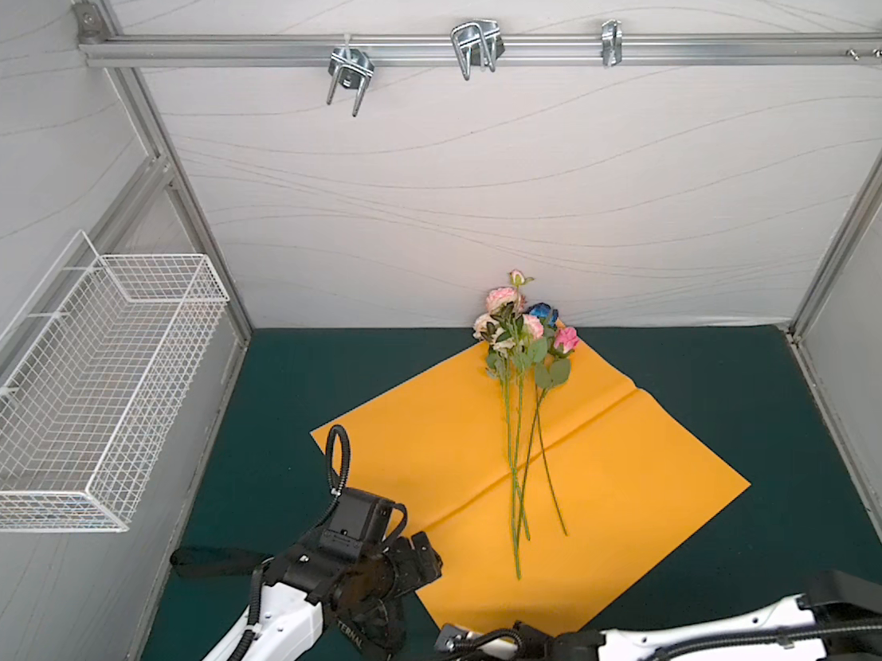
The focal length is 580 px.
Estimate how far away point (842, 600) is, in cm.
43.9
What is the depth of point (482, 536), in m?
0.939
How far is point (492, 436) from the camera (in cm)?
107.6
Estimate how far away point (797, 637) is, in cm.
43.8
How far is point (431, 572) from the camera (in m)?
0.747
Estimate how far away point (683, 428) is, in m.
1.089
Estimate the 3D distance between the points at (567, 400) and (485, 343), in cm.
21.6
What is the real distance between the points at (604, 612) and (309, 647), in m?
0.463
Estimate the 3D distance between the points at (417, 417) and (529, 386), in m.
0.222
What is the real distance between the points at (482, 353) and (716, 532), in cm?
55.5
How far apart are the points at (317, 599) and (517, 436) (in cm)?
53.4
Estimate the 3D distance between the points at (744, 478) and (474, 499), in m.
0.473
